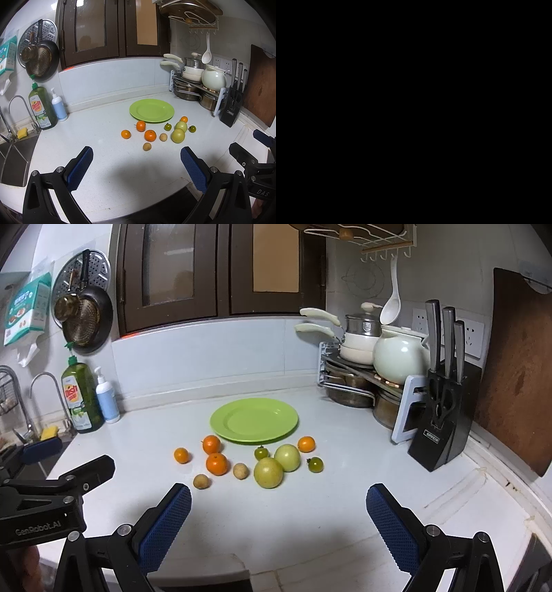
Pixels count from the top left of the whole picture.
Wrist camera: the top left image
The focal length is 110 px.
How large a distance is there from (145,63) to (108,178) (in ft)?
2.10

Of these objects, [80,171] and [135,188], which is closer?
[80,171]

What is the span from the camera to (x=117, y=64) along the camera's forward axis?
552 mm

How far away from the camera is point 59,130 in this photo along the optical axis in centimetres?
42.1

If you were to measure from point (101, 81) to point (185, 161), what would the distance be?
0.59 m

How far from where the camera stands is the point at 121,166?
0.29 metres

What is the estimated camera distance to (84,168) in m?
0.08

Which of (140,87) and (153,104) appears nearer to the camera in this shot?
(153,104)

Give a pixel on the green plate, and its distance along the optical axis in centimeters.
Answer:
(151, 110), 53.8 centimeters

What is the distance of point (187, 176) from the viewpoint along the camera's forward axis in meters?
0.24

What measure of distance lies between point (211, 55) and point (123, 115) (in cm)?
63.6

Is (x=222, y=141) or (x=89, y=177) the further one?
(x=222, y=141)

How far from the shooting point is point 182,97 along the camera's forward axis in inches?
25.85

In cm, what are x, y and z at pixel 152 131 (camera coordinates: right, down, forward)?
(5.4, 5.1, 36.4)

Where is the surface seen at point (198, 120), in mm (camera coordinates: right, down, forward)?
(299, 22, 459)

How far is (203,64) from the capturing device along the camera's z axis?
1.744ft

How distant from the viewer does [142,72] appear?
64.0 centimetres

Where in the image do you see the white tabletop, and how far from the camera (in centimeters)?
[103,172], 26.6 centimeters

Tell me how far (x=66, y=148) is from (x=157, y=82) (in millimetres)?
684
